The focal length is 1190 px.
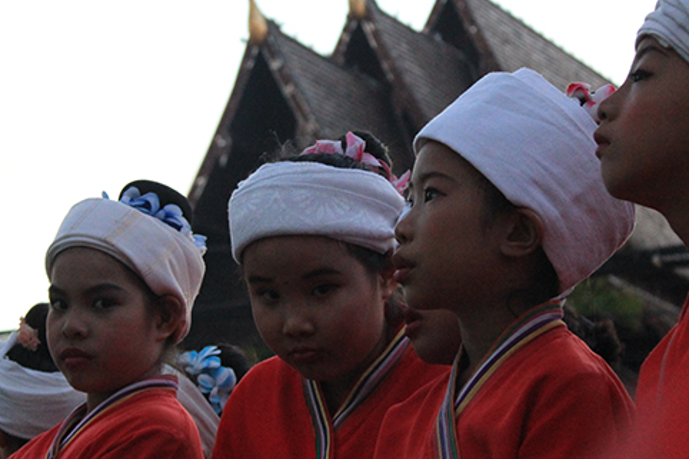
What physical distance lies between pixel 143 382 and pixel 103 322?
191mm

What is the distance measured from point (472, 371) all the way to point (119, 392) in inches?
47.9

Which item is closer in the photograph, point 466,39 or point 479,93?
point 479,93

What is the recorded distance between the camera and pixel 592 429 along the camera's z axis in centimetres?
193

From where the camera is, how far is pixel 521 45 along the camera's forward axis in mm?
14838

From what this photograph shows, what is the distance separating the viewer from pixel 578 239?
2.23m

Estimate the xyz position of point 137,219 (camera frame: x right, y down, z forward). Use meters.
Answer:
(-0.57, -0.03, 3.27)

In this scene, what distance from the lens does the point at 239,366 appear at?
4220mm

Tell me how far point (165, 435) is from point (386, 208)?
0.77 m

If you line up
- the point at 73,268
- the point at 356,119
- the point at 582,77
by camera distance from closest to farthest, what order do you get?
1. the point at 73,268
2. the point at 356,119
3. the point at 582,77

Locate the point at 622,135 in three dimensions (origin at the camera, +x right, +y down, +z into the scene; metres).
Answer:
(0.44, -0.15, 1.90)

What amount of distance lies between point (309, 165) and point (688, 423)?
2.15 metres

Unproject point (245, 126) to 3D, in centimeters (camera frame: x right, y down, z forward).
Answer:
(-98, -102, 1174)

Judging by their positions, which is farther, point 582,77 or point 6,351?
point 582,77

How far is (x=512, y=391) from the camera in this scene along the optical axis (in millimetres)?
2020

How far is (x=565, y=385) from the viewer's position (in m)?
1.96

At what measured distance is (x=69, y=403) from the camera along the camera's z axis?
3.84m

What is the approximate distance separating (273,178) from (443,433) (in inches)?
37.8

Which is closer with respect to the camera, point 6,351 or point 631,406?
point 631,406

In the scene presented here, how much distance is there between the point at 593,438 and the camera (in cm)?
191

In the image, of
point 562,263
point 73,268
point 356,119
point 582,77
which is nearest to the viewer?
point 562,263

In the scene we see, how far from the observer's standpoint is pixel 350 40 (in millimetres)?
12840

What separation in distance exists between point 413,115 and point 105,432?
8950 millimetres
